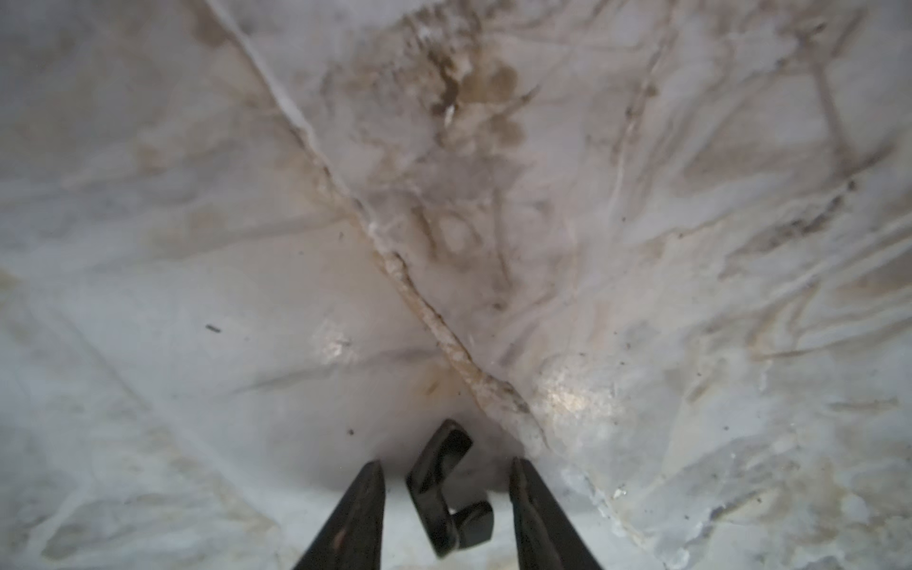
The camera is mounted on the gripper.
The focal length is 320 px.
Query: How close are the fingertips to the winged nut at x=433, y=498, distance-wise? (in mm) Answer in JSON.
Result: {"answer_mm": 6}
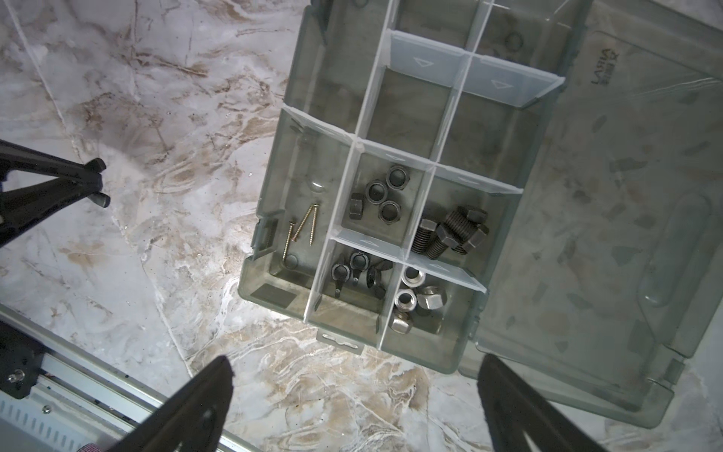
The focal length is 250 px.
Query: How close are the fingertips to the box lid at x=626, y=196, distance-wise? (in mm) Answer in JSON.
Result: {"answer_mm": 286}
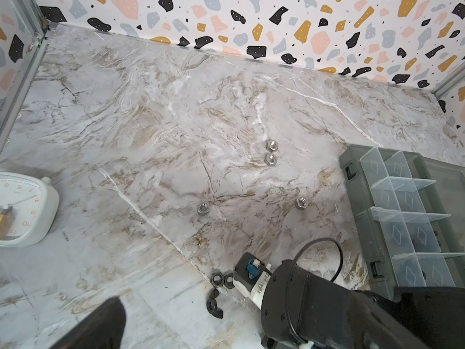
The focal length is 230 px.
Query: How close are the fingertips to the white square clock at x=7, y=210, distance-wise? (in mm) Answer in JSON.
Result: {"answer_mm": 383}
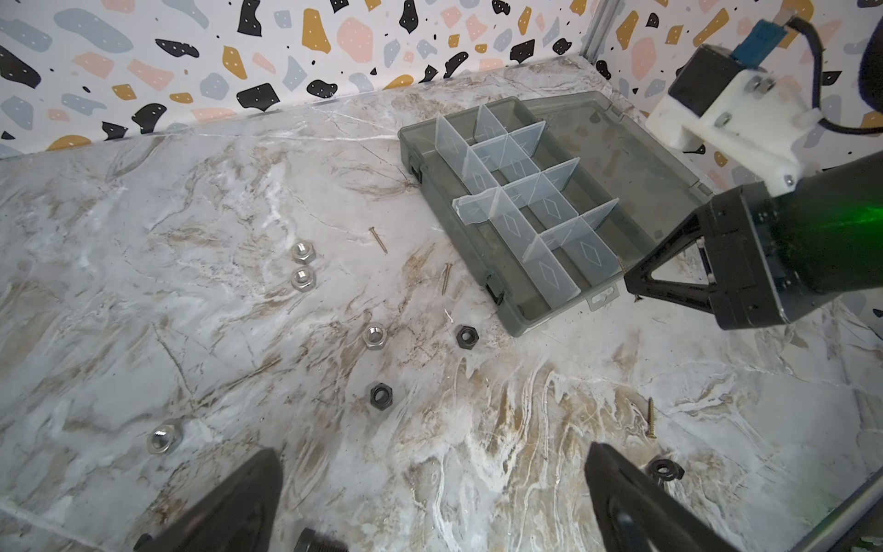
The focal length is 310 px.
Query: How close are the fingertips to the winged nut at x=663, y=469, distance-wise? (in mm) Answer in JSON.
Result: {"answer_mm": 309}
